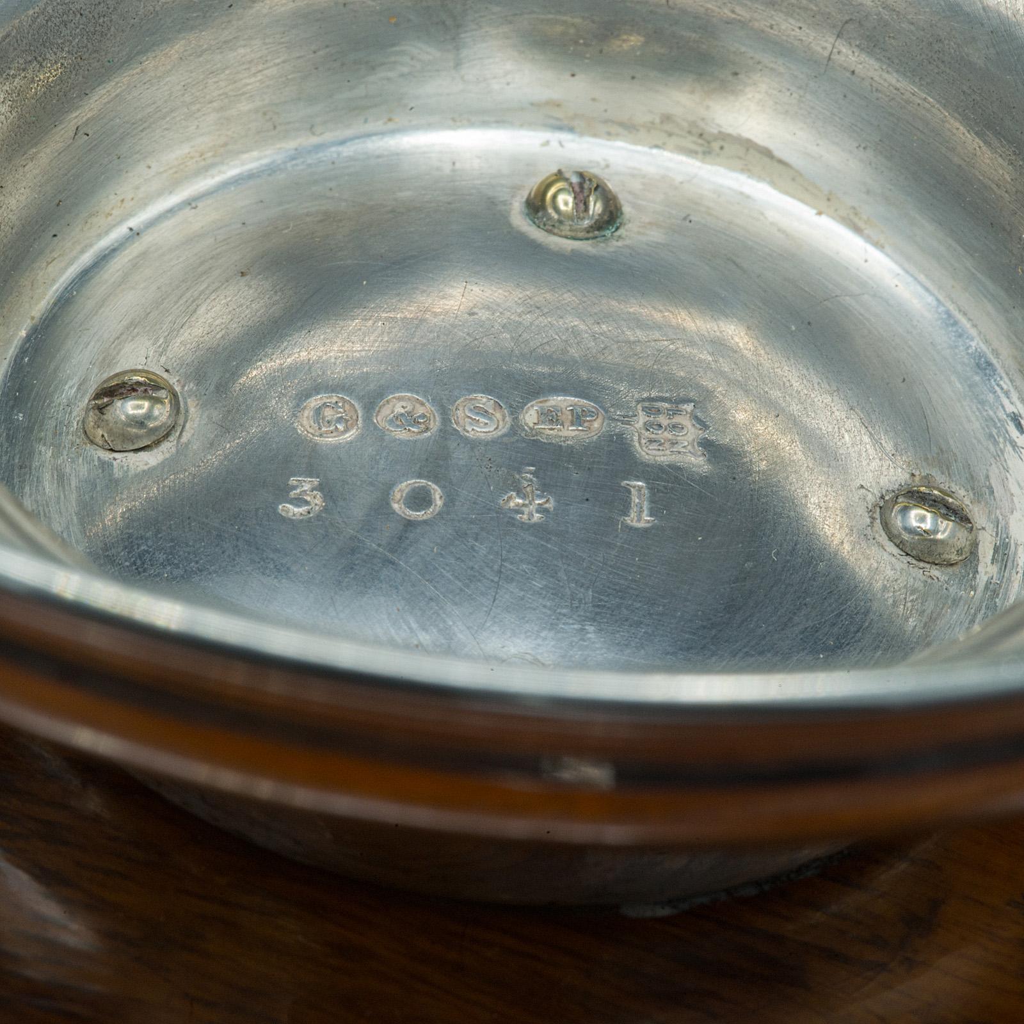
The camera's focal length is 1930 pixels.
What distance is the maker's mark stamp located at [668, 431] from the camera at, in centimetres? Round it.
Around 10 cm.

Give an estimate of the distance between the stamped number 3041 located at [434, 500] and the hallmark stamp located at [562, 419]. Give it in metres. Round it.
Roughly 0.01 m in a straight line.

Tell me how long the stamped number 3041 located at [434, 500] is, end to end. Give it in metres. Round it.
Somewhere around 0.02 m.

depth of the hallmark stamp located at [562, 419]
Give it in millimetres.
102 mm, roughly.

